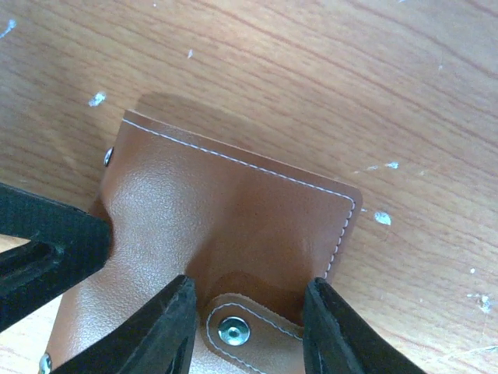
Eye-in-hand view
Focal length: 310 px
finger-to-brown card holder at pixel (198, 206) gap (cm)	3
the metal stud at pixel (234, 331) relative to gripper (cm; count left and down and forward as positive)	(1, 1, -1)
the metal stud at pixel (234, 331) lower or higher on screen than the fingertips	lower
